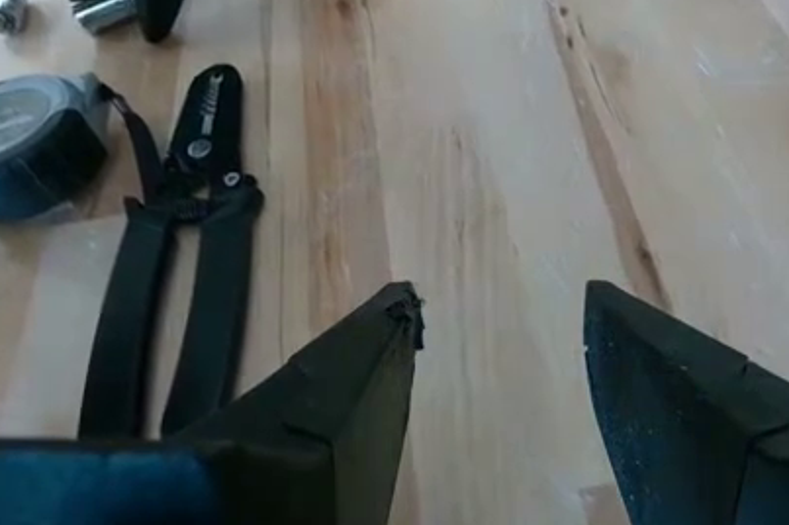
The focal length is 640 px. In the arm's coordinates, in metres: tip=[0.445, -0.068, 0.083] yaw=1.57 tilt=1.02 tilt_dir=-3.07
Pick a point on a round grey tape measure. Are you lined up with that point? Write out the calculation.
Round grey tape measure: at (6, 145)
Where the gripper would land if lowered straight down: (523, 461)
Gap right in the picture ~ -0.176 m
Gap up in the picture ~ 0.102 m
Picture right, in the arm's axes = (cos(yaw), sin(yaw)) = (cos(1.57), sin(1.57)) = (0.001, 1.000)
Picture up, in the arm's axes = (-sin(yaw), cos(yaw)) = (-1.000, 0.001)
Move = gap right * picture right + gap up * picture up = -0.176 * (0.001, 1.000) + 0.102 * (-1.000, 0.001) = (-0.102, -0.176) m
New position = tip + move = (0.445, -0.068) + (-0.102, -0.176) = (0.343, -0.244) m
Length of the move = sqrt((-0.102)**2 + (-0.176)**2) = 0.203 m
Lined up (within 0.02 m)? 0.203 >= 0.02, so no
